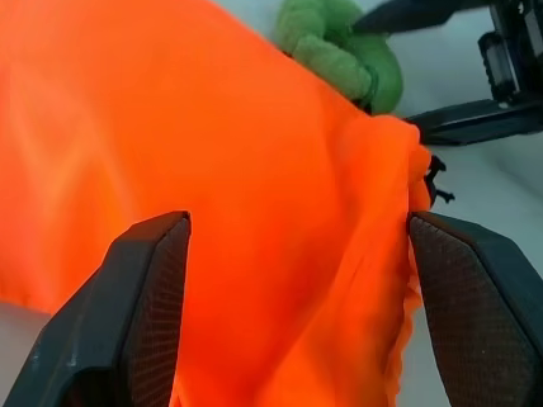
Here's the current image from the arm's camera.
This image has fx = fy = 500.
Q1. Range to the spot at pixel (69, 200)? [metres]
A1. That's 0.144 metres.

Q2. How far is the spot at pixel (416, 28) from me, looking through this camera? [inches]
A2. Close to 9.5 inches.

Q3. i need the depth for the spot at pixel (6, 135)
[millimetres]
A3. Roughly 153 millimetres from the viewpoint.

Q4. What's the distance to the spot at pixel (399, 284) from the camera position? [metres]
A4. About 0.103 metres from the camera.

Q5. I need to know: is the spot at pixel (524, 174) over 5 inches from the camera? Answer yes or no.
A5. Yes

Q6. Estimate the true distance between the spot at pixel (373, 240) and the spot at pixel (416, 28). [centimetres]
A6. Close to 17.0 centimetres.

